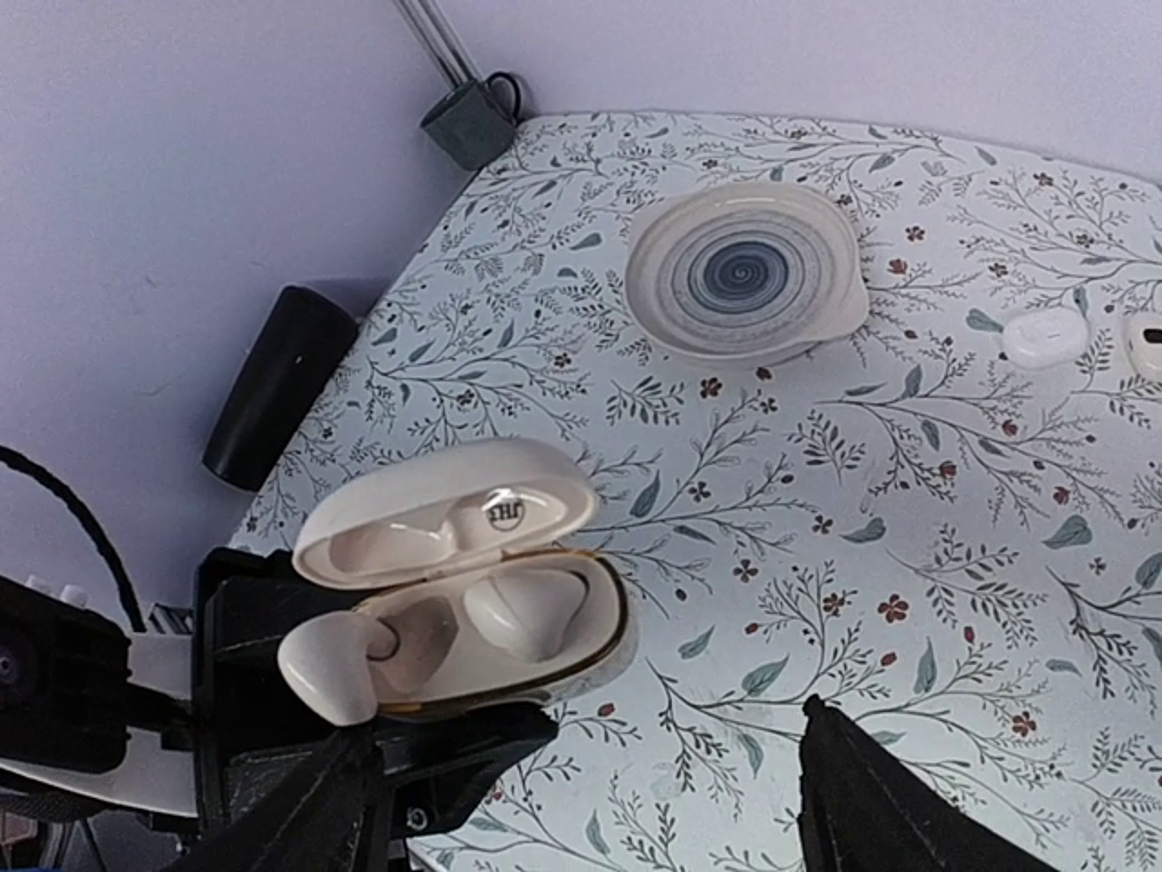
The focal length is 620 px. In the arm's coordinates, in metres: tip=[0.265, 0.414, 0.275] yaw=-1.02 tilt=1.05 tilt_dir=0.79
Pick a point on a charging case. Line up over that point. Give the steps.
Charging case: at (476, 585)
Where the gripper would land: (775, 758)
Gap right in the picture: about -0.010 m
Gap up in the picture: about 0.025 m
Picture right, in the arm's axes = (cos(yaw), sin(yaw)) = (cos(-1.02), sin(-1.02)) = (0.523, -0.852)
Picture up, in the arm's axes = (-sin(yaw), cos(yaw)) = (0.852, 0.523)
Move = gap right * picture right + gap up * picture up = -0.010 * (0.523, -0.852) + 0.025 * (0.852, 0.523) = (0.016, 0.022) m
Goal = tip + move = (0.265, 0.414) + (0.016, 0.022) = (0.281, 0.436) m
Distance to move = sqrt(0.016^2 + 0.022^2) = 0.027 m
Lined up already (within 0.02 m)? 0.027 >= 0.02, so no
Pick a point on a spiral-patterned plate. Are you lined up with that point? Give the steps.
Spiral-patterned plate: at (745, 273)
Where the gripper would land: (775, 758)
Gap right in the picture: about 0.035 m (measured parallel to the ground, though from here the point appears left of the landing spot)
Gap up in the picture: about 0.340 m
Picture right, in the arm's axes = (cos(yaw), sin(yaw)) = (cos(-1.02), sin(-1.02)) = (0.523, -0.852)
Picture up, in the arm's axes = (-sin(yaw), cos(yaw)) = (0.852, 0.523)
Move = gap right * picture right + gap up * picture up = 0.035 * (0.523, -0.852) + 0.340 * (0.852, 0.523) = (0.308, 0.148) m
Goal = tip + move = (0.265, 0.414) + (0.308, 0.148) = (0.573, 0.562) m
Distance to move = sqrt(0.308^2 + 0.148^2) = 0.342 m
Lined up (within 0.02 m)? 0.342 >= 0.02, so no
